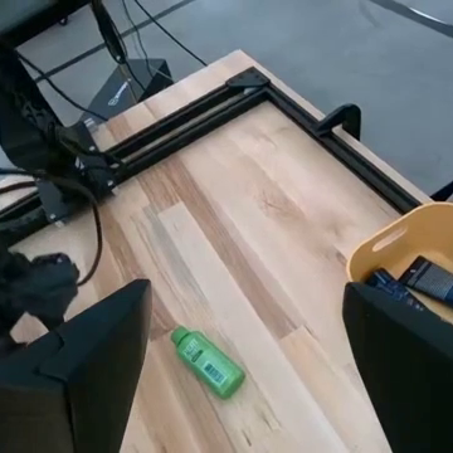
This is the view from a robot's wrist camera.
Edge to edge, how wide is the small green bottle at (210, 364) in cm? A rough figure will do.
Best guess: 4 centimetres.
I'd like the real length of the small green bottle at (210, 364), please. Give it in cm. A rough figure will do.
10 centimetres, roughly.
